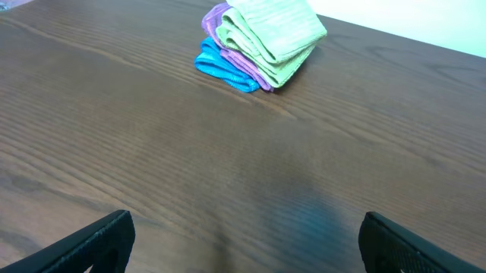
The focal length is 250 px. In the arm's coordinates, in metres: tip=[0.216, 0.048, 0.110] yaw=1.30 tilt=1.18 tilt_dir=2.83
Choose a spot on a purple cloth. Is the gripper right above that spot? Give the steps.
Purple cloth: pixel (211, 20)
Going straight down, the gripper lands: below the image
Offset right in the image ≈ -0.039 m
Offset up in the image ≈ 0.283 m
Image right, in the arm's axes = (cos(yaw), sin(yaw)) = (cos(1.30), sin(1.30)) = (0.267, 0.964)
Image up, in the arm's axes = (-sin(yaw), cos(yaw)) = (-0.964, 0.267)
Move = offset right · image right + offset up · image up = -0.039 · (0.267, 0.964) + 0.283 · (-0.964, 0.267) = (-0.283, 0.038) m
New position = tip + move = (0.216, 0.048) + (-0.283, 0.038) = (-0.067, 0.086) m
Distance to move = √((-0.283)² + 0.038²) = 0.286 m
Lined up (within 0.02 m)? 0.286 ≥ 0.02, so no
